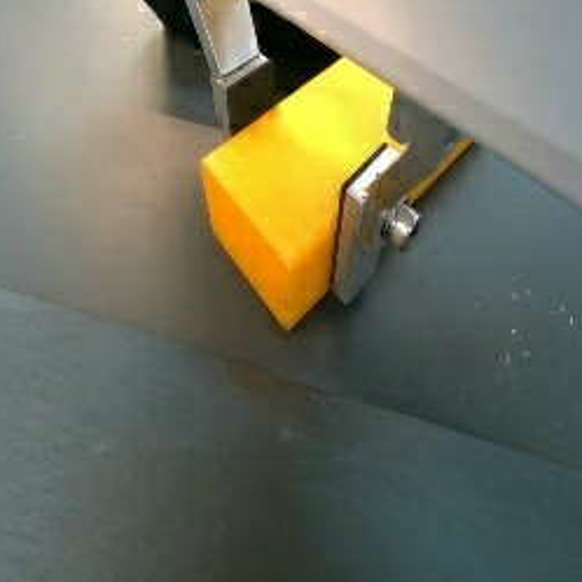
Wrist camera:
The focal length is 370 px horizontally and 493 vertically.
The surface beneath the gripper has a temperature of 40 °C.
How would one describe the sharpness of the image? Somewhat soft and low in resolution.
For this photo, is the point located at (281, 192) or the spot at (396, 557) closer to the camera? the spot at (396, 557)
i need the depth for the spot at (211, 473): 8.2 centimeters
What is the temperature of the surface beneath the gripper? 40 °C.
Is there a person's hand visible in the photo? No, there is not.
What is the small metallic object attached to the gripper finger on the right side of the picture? A screw or bolt.
